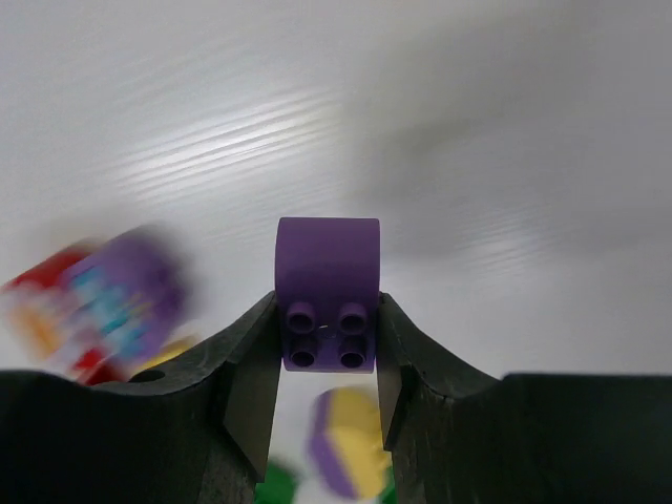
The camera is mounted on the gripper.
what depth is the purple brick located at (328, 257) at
12 centimeters.
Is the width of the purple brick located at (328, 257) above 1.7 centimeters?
Yes.
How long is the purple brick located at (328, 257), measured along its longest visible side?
5 centimeters.
